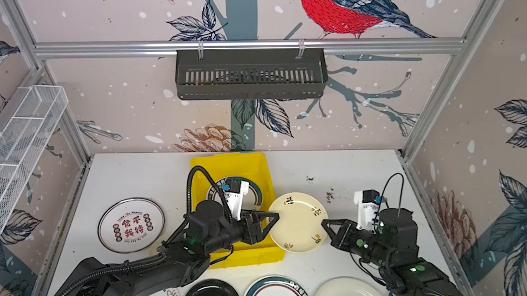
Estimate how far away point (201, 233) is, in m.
0.66
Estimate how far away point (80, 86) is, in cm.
108.6
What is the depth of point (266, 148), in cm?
128.2
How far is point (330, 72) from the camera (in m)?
1.06
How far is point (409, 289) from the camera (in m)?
0.59
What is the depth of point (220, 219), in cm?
67.4
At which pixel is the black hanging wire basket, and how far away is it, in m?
(216, 73), 0.976 m
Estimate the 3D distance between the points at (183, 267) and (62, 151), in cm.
77.7
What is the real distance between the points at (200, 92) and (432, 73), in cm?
72.4
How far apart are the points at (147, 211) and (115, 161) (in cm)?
29.0
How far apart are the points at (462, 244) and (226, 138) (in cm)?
81.8
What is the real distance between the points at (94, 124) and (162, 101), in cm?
26.9
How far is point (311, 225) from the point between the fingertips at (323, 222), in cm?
3.1
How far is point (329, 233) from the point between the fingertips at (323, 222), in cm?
4.3
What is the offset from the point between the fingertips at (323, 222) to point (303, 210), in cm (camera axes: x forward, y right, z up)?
1.8, -4.6, 2.8
